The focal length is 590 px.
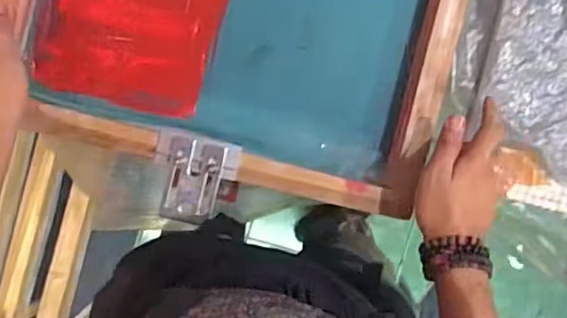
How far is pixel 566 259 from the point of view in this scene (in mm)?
711

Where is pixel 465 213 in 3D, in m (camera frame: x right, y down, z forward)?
(0.166, 0.050, 0.537)

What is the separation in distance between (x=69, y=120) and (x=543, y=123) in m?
0.51

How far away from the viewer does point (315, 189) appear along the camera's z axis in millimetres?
603

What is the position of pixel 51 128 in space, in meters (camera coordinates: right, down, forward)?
(-0.220, -0.029, 0.557)

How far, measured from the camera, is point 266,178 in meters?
0.60

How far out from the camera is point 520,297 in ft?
5.29

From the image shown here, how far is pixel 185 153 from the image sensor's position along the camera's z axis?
0.58 meters

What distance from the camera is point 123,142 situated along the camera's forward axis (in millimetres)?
579

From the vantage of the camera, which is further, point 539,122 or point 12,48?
point 539,122

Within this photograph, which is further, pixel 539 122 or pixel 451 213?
pixel 539 122

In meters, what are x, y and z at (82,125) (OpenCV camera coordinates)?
(-0.193, -0.032, 0.567)

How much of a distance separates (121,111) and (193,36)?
0.11 m

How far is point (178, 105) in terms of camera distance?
0.62m

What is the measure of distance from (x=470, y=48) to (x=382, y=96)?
0.377ft

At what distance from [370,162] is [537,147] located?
186 millimetres

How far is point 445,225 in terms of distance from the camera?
0.54 meters

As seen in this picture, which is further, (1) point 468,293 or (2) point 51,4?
(2) point 51,4

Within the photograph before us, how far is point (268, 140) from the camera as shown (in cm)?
64.3

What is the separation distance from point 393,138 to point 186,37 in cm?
24.6

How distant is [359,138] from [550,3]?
0.856 ft
